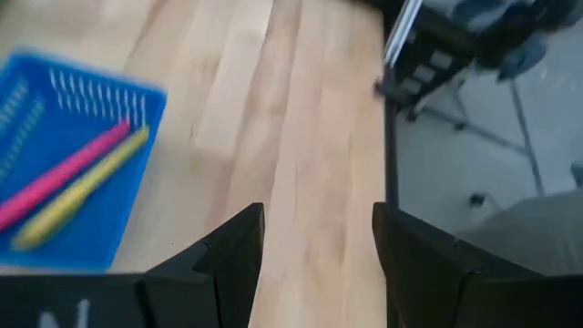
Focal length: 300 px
Q: gripper stays still: does the yellow marker at (47, 222) need to go right to line up with it?
A: yep
Q: gripper left of the pink marker at (23, 201)?
A: nope
Q: In which vertical direction within the image would the gripper move toward the yellow marker at (47, 222)?
A: down
